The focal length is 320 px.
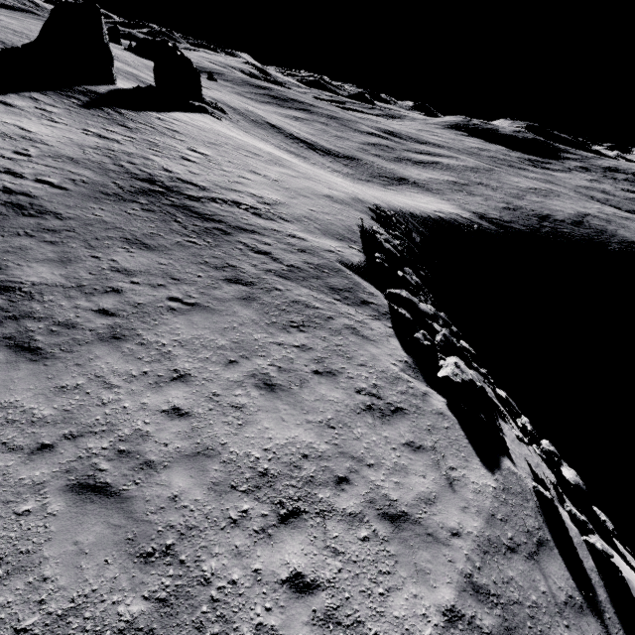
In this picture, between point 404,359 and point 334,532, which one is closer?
point 334,532

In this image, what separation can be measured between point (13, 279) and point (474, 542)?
44.1 feet

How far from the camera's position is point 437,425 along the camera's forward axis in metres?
8.89

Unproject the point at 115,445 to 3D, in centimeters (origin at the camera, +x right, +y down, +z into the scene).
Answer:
(-399, 254, 627)

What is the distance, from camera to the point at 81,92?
27391 mm

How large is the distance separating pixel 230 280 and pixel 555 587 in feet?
39.3

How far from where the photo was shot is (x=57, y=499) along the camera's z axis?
5.38 meters

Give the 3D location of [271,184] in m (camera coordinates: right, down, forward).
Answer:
(-3.35, -9.69, 23.05)

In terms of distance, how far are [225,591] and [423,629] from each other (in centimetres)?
327

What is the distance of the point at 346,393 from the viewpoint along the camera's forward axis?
29.1 feet

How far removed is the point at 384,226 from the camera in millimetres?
26812

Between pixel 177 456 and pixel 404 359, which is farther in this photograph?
pixel 404 359

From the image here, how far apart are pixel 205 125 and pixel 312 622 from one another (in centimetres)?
4334

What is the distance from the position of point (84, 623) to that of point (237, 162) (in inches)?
1059

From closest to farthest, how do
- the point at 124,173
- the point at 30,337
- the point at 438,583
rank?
the point at 438,583, the point at 30,337, the point at 124,173

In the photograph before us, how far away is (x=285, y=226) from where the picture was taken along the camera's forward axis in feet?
57.1

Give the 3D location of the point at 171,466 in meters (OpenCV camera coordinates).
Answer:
(-2.87, 2.92, 6.22)

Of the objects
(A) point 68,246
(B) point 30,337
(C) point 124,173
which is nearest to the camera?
(B) point 30,337

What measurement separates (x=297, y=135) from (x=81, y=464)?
8217cm

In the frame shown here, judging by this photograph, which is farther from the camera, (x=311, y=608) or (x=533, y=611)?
(x=533, y=611)

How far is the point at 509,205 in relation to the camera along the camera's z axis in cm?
7325

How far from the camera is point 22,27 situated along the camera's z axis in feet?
151

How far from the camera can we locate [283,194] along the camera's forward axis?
71.4ft
